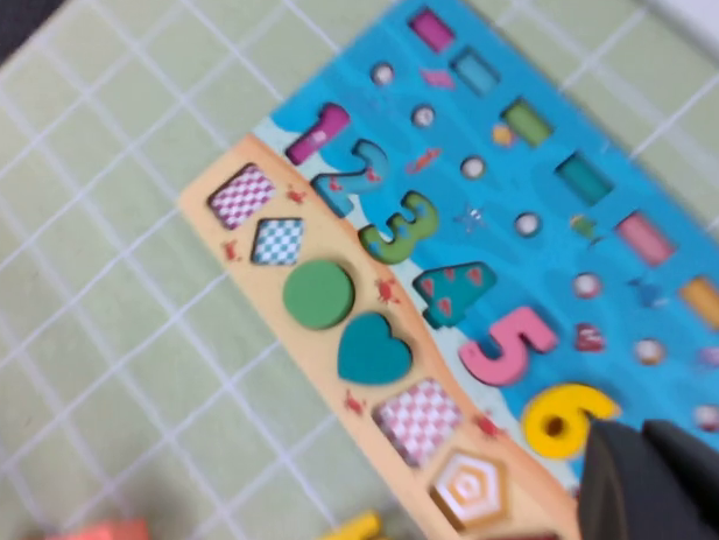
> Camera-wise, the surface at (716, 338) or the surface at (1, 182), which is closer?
the surface at (716, 338)
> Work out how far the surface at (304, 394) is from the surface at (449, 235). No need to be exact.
106 mm
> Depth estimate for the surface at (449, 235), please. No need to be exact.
343 mm
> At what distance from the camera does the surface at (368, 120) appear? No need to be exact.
365 mm
